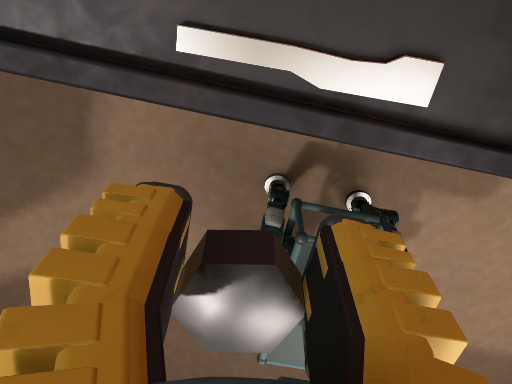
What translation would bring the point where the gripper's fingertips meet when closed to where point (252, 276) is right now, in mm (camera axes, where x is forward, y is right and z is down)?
(-6, 1, 3)

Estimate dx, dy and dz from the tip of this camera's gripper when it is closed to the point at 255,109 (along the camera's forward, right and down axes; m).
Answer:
(0.347, 0.002, -0.123)

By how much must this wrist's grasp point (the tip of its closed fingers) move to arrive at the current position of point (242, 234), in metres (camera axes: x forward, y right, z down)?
(0.008, -0.002, -0.007)

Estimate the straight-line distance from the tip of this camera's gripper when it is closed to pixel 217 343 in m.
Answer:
0.028

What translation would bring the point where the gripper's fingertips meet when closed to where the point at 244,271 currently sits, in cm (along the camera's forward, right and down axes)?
(-0.6, -0.1, 0.2)

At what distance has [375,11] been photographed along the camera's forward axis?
1.430ft

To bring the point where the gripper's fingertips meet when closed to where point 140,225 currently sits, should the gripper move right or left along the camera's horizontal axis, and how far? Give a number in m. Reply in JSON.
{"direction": "left", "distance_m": 0.026}

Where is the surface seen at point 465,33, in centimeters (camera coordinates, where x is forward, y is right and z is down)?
(44.4, 24.7, -18.7)

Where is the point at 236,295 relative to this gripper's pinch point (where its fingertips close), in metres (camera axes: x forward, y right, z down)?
(-0.007, -0.003, 0.009)

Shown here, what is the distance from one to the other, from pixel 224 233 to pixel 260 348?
1.51 inches

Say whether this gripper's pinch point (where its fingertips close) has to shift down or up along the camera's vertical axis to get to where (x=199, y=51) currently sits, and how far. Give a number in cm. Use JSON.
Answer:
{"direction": "up", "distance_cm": 18.9}

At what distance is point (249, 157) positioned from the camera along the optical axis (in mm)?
1372

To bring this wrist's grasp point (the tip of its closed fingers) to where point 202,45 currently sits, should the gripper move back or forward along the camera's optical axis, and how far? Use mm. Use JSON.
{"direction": "forward", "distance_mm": 329}

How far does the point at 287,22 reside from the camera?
444 millimetres

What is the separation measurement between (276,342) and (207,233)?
0.139 feet

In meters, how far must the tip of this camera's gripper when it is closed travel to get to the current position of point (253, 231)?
0.013

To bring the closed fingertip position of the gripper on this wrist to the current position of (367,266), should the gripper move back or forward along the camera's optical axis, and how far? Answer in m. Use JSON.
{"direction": "back", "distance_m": 0.019}

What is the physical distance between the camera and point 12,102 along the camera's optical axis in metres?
1.298

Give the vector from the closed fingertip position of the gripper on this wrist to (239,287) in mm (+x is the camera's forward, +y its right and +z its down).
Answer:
(-6, -3, 7)

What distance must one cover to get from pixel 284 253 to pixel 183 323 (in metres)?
0.040
